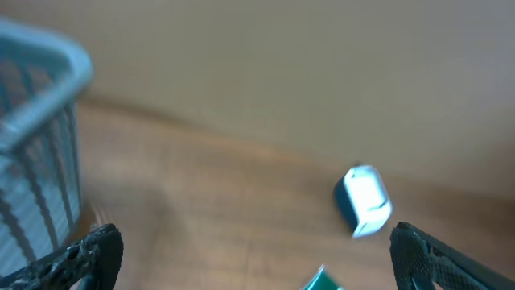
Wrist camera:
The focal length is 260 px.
[request] What's the lateral misalignment of the grey plastic basket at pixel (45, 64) relative to the jaws? Report lengths in millimetres. Count right as positive.
[reply] -228
[request] Where does the grey plastic basket lie vertically with respect to the gripper's line of approach, according to the wrist camera? Report lengths in millimetres. Positive means up.
[reply] +29
[request] Is the gripper going to be short of the grey plastic basket even after moving 100 millimetres in the direction it points?
[reply] Yes.
